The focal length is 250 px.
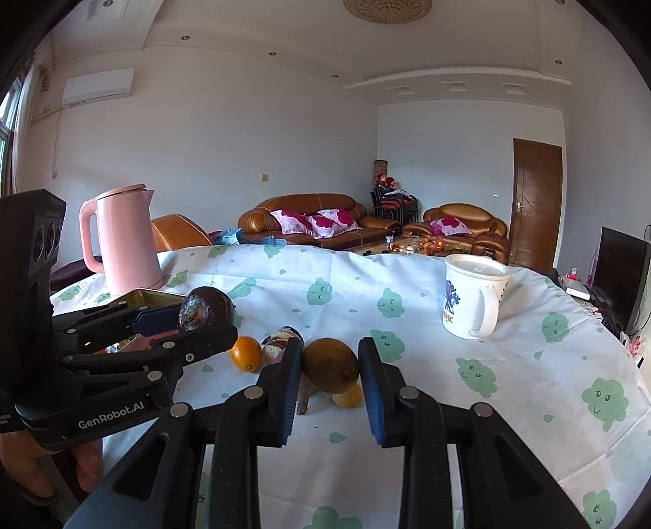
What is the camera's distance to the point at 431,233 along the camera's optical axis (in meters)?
3.095

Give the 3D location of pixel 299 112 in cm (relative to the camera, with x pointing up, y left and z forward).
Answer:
(236.4, 40.6, 292.0)

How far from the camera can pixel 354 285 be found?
0.426 meters

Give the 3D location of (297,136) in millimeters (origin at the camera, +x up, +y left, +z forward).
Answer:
(1988, 432, 3017)

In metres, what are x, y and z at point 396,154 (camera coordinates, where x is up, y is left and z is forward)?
(2.331, -1.259, 4.072)

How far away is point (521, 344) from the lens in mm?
252

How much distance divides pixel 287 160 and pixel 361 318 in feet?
10.434

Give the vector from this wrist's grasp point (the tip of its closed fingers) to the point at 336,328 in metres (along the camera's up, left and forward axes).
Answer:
(-0.028, -0.009, 0.198)

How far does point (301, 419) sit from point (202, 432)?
0.478 feet

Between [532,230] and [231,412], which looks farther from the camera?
[532,230]

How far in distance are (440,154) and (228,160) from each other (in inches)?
130.25

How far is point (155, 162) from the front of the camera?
1.841 metres

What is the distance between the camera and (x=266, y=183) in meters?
2.881

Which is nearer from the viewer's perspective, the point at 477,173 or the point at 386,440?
the point at 386,440

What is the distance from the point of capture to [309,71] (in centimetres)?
273.9

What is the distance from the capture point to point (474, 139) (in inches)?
121.16

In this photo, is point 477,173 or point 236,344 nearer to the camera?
point 236,344

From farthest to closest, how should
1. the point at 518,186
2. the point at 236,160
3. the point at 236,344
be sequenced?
the point at 518,186 > the point at 236,160 > the point at 236,344

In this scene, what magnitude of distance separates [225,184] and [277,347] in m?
2.765

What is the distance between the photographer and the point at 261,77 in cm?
233.7

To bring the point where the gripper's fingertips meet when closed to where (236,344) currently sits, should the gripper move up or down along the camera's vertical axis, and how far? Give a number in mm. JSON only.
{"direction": "down", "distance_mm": 30}

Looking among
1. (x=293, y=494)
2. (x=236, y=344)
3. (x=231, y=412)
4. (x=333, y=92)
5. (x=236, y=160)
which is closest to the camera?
(x=231, y=412)

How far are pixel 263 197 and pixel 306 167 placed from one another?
0.836 m

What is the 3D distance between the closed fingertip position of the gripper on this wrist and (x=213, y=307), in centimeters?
7.9

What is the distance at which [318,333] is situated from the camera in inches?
12.56

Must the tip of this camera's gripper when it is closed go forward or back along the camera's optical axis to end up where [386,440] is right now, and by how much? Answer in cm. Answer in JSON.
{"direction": "back", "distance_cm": 6.6}

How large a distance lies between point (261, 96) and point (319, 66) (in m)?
1.055
